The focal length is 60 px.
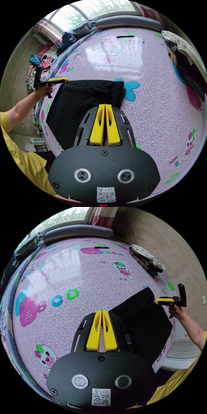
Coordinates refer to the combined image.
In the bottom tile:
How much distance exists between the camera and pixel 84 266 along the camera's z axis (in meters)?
0.222

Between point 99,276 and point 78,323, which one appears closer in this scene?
point 78,323

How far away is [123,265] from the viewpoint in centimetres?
30.8

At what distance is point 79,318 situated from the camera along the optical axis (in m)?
0.171

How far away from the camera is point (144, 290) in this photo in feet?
0.889

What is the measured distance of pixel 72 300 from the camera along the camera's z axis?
0.176 meters

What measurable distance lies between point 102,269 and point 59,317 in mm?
264

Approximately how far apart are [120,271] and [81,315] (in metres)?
0.289

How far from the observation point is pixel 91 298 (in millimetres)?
195

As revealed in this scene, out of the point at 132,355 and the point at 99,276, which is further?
the point at 99,276

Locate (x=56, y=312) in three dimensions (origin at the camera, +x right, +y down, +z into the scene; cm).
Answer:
(-14.9, 0.0, 15.3)

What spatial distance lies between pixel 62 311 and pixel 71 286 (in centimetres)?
9.0

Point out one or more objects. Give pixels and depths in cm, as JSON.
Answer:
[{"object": "pink patterned bed", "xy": [65, 278], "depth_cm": 18.6}]

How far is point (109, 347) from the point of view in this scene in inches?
2.49

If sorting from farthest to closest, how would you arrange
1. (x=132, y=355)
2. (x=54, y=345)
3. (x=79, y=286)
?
1. (x=79, y=286)
2. (x=54, y=345)
3. (x=132, y=355)

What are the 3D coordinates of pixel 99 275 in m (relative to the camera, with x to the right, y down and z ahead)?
(-0.022, -0.156, 0.229)

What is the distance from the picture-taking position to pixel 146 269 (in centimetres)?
37.3

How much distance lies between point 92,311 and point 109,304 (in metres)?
0.065
